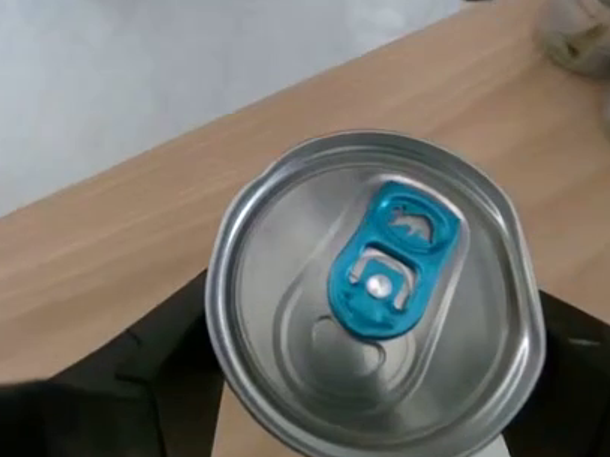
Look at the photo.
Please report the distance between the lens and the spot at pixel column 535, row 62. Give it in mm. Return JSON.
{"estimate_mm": 264}
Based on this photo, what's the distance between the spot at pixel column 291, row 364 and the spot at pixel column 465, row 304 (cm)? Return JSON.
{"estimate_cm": 3.0}
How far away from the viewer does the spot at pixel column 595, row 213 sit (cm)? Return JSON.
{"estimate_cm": 23.9}
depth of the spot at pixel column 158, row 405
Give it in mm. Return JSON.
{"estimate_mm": 63}
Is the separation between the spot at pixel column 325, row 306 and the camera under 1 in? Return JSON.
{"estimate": false}
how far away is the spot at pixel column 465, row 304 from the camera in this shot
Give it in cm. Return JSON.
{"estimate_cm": 8.1}
